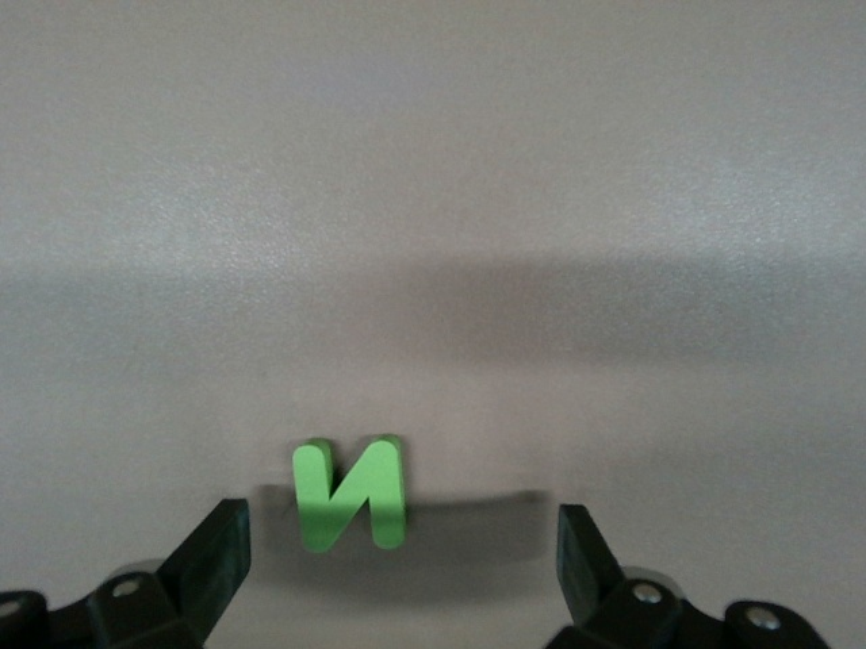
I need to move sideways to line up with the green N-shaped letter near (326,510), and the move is 0.8 in left.
